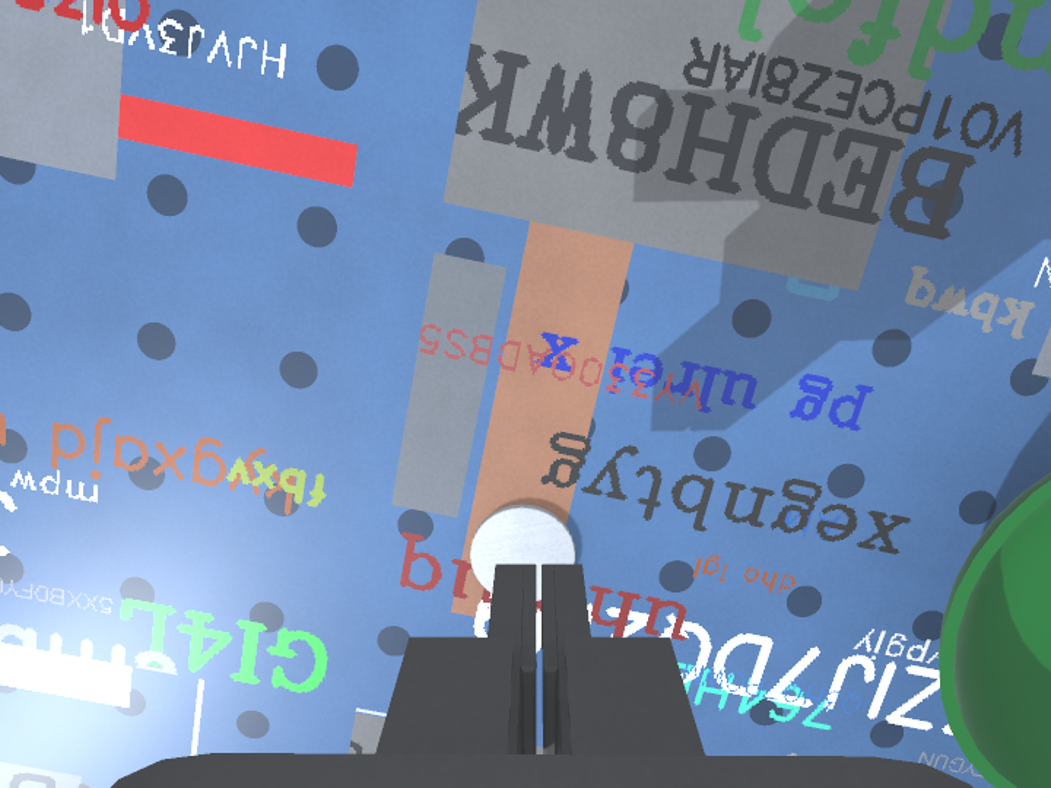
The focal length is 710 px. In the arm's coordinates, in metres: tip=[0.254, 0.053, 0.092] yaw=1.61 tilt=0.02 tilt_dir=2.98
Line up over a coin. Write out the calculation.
Coin: pixel (520, 542)
Spot straight below the gripper: (538, 524)
Offset right in the image ≈ -0.004 m
Offset up in the image ≈ -0.004 m
Image right, in the arm's axes = (cos(yaw), sin(yaw)) = (cos(1.61), sin(1.61)) = (-0.039, 0.999)
Image up, in the arm's axes = (-sin(yaw), cos(yaw)) = (-0.999, -0.039)
Move = offset right * image right + offset up * image up = -0.004 * (-0.039, 0.999) + (-0.004) * (-0.999, -0.039) = (0.004, -0.004) m
Goal = tip + move = (0.254, 0.053) + (0.004, -0.004) = (0.258, 0.049) m
Distance to move = sqrt(0.004^2 + (-0.004)^2) = 0.006 m
Lined up to begin with (within 0.02 m)? 0.006 < 0.02, so yes
